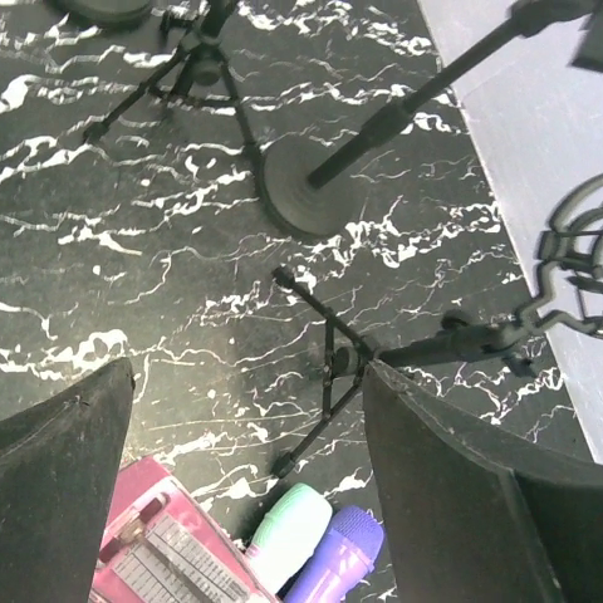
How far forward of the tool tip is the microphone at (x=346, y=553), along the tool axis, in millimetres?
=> roughly 20 millimetres
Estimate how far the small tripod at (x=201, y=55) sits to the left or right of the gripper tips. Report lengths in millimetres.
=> 36 millimetres to the left
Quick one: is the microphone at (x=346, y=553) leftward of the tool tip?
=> no
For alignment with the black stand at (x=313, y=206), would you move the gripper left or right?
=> right
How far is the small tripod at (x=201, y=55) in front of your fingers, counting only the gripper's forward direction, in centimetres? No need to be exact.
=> roughly 30 centimetres
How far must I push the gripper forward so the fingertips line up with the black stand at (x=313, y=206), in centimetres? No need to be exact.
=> roughly 30 centimetres
